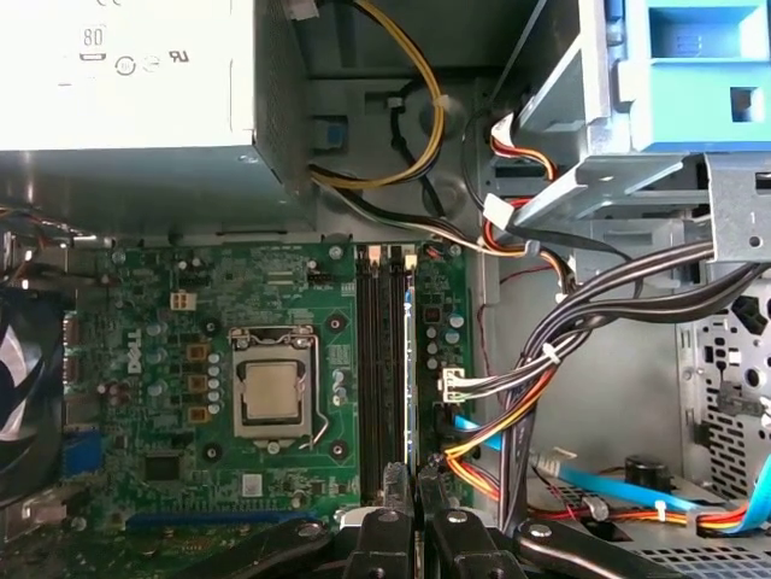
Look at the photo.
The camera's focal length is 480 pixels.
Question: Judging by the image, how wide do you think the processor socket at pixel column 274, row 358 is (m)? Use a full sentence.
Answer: From the image, the width of the processor socket at pixel column 274, row 358 is estimated at 0.050 metres.

